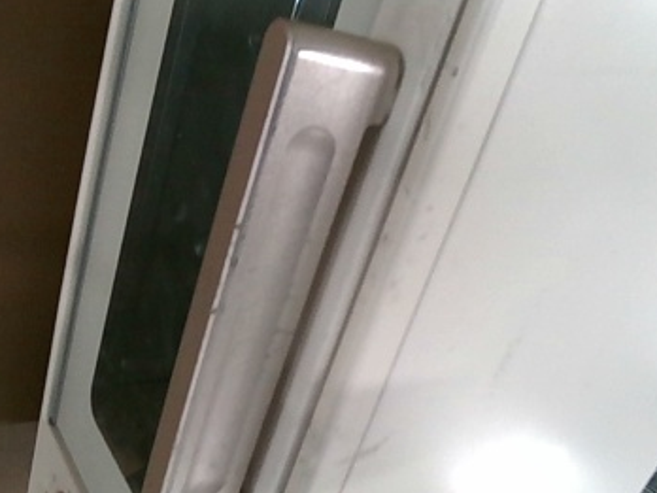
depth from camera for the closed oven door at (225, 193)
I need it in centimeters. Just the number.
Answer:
15.1
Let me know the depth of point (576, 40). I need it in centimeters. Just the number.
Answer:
15.2
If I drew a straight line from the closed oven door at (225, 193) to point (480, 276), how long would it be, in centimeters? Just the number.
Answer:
6.3
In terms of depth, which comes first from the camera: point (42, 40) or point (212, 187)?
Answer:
point (212, 187)
